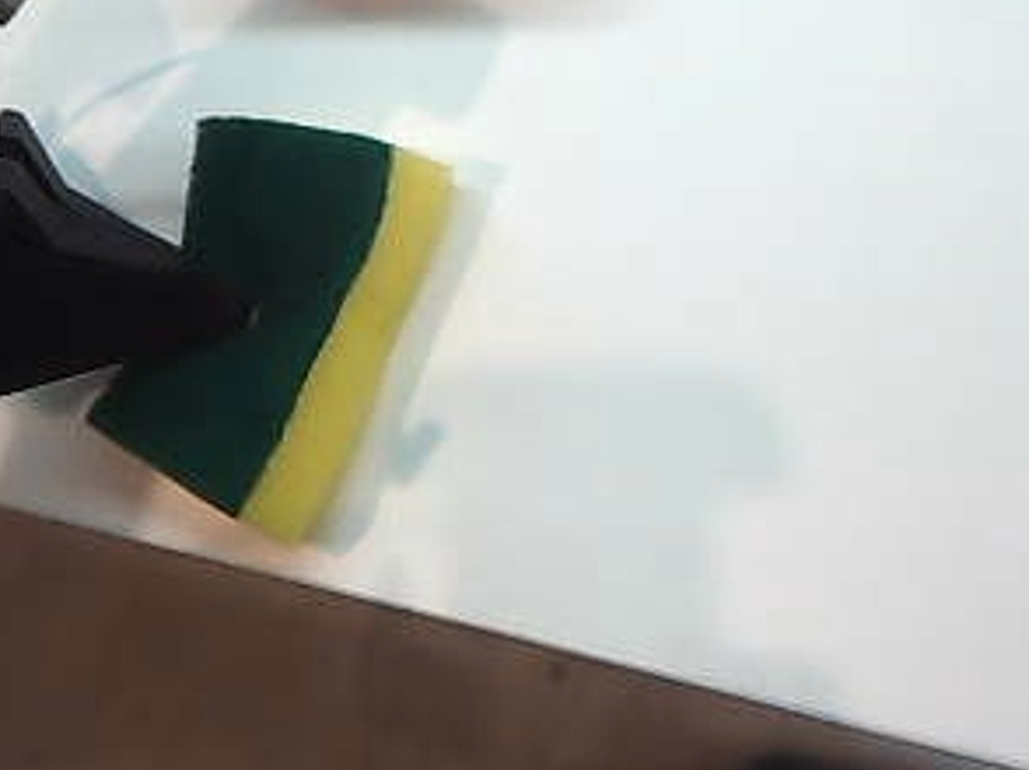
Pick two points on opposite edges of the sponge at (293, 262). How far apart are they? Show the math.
Actual size ≈ 10.2 cm
Edges: (201, 499), (343, 134)
Size in the image = sqrt((343 - 201)^2 + (499 - 134)^2) = 392 px
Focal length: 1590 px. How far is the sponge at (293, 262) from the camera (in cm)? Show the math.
Depth = focal length * actual size / size in the image = 1590 * 10.2 / 392 = 41.4 cm
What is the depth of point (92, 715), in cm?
149.6
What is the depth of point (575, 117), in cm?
39.8
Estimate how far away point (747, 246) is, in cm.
36.3
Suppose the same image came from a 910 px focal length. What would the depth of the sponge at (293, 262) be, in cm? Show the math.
Depth = focal length * actual size / size in the image = 910 * 10.2 / 392 = 23.7 cm
